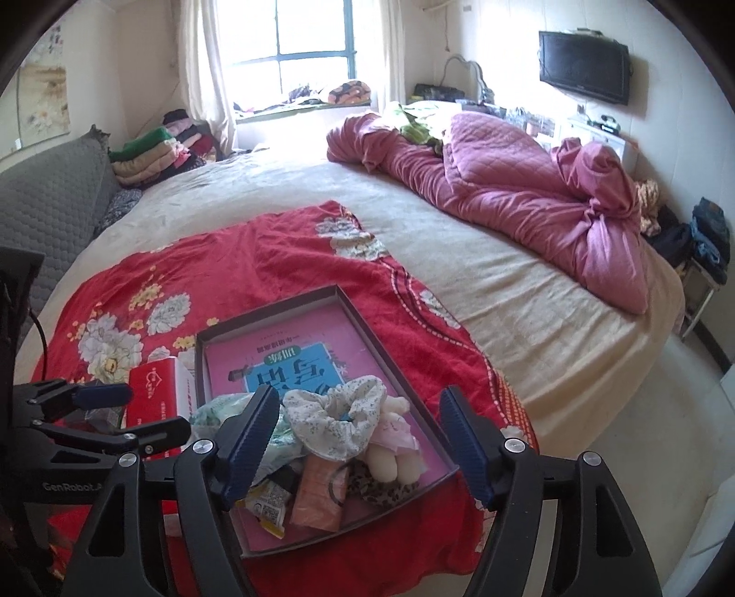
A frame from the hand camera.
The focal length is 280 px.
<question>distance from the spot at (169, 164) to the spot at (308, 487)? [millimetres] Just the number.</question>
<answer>2025</answer>
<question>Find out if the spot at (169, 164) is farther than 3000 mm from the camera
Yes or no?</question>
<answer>no</answer>
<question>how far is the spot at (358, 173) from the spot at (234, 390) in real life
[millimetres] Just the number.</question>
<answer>878</answer>
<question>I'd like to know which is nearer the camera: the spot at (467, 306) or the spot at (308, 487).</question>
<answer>spot at (308, 487)</answer>
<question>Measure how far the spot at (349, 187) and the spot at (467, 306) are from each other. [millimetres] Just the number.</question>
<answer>610</answer>
